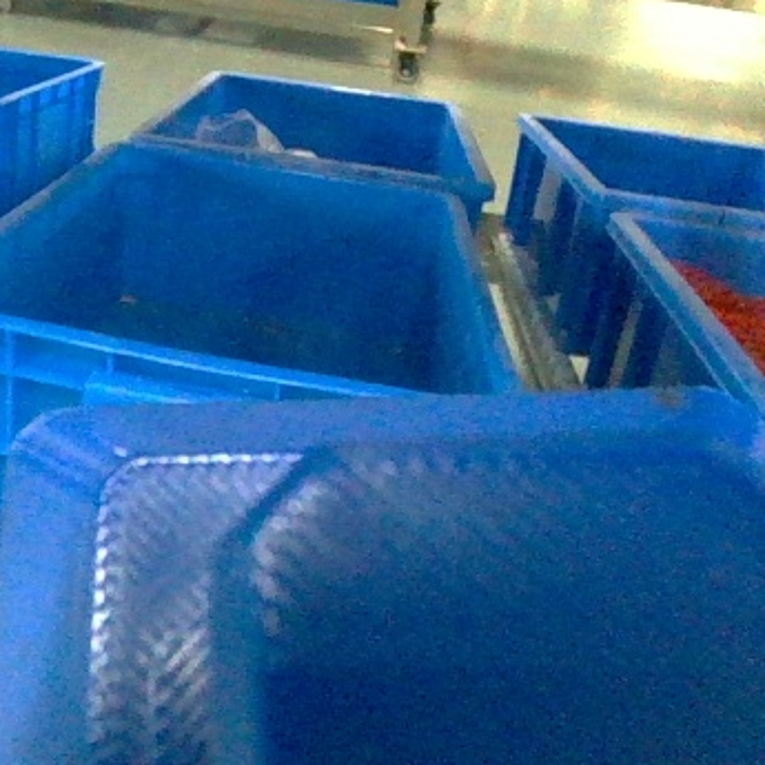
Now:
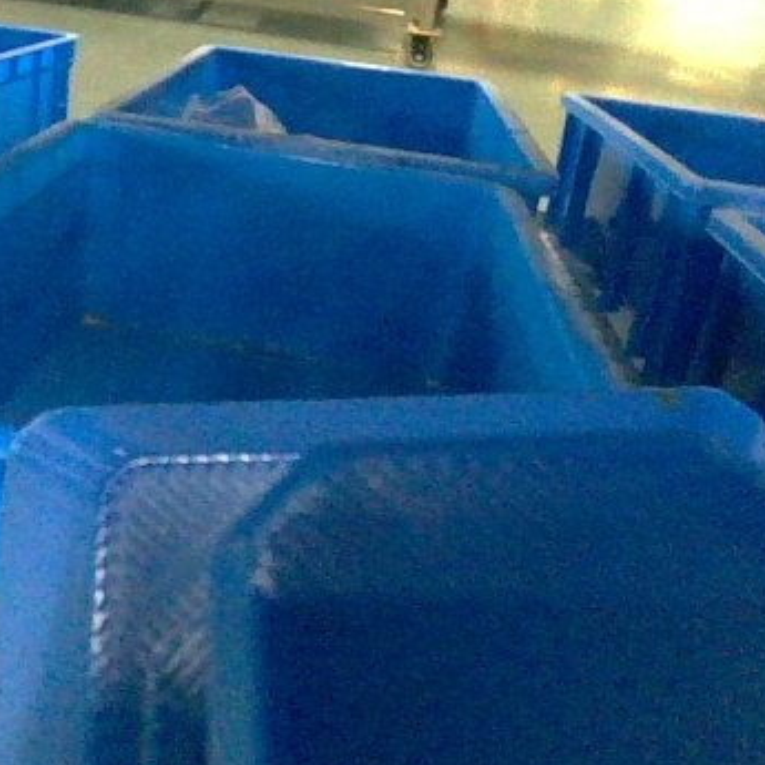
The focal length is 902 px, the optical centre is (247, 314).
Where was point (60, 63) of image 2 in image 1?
[90, 86]
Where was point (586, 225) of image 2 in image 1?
[532, 223]
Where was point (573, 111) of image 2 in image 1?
[524, 131]
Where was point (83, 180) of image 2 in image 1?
[123, 189]
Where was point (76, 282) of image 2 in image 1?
[116, 269]
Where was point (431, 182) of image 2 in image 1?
[394, 192]
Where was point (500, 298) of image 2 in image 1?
[441, 278]
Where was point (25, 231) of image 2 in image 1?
[85, 228]
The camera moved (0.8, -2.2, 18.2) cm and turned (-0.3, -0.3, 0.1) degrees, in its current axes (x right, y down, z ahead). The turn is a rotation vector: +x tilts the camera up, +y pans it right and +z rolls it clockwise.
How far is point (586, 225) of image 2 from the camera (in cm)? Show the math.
Match in image 1: (532, 223)
Lens distortion: small
With the camera's turn undone = (532, 223) rotated by (0.3, 0.3, -0.1) degrees = (537, 218)
Parallax in x = 537 - 586 = -49 px
Pixels from centre = 537 - 247 = 290 px
Depth = (focal length * move right - pixels from centre * move ahead) / parallax = (902 * 0.8 - 290 * 18.2) / (-49) = (721.6 - 5278) / (-49) = -4556.4 / (-49) = 93.0 cm
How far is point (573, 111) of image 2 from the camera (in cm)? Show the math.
Match in image 1: (524, 131)
Lens distortion: small
With the camera's turn undone = (524, 131) rotated by (0.3, 0.3, -0.1) degrees = (529, 125)
Parallax in x = 529 - 573 = -44 px
Pixels from centre = 529 - 247 = 282 px
Depth = (focal length * move right - pixels from centre * move ahead) / parallax = (902 * 0.8 - 282 * 18.2) / (-44) = (721.6 - 5132.4) / (-44) = -4410.8 / (-44) = 100.2 cm
